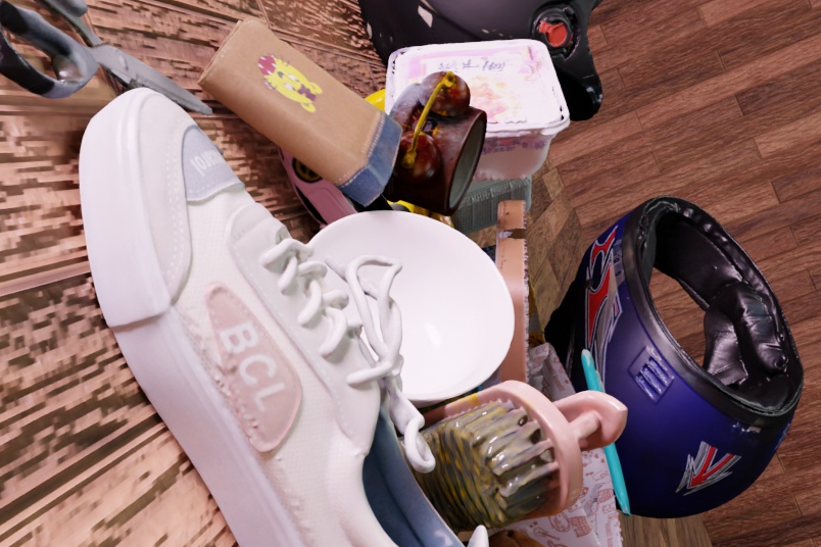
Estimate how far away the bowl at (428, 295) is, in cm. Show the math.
Edge pixels: (353, 213), (467, 392)
Actual size across the view ~ 11.5 cm
Apparent size = sqrt((467 - 353)**2 + (392 - 213)**2) = 212 px
Focal length ~ 940 px
Depth = focal length * actual size / apparent size = 940 * 11.5 / 212 = 51.0 cm
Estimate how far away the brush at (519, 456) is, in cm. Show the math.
Edge pixels: (414, 474), (625, 425)
Actual size across the view ~ 10.0 cm
Apparent size = sqrt((625 - 414)**2 + (474 - 425)**2) = 217 px
Depth = focal length * actual size / apparent size = 940 * 10.0 / 217 = 43.3 cm
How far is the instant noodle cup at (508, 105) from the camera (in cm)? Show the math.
Edge pixels: (385, 109), (568, 109)
Actual size across the view ~ 14.7 cm
Apparent size = 568 - 385 = 183 px
Depth = focal length * actual size / apparent size = 940 * 14.7 / 183 = 75.5 cm
